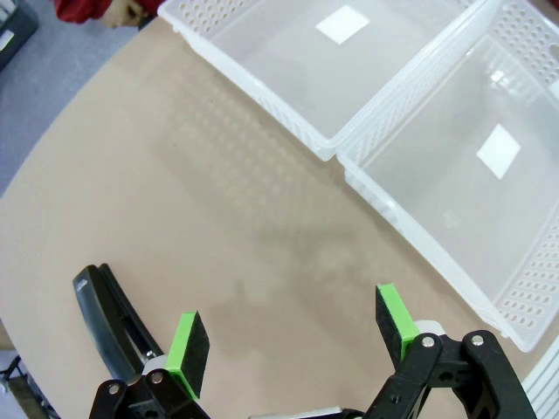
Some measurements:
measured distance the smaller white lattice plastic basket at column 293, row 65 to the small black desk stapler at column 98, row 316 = 295 millimeters
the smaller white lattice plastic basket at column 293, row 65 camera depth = 288 millimeters
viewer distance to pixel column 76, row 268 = 290 millimeters
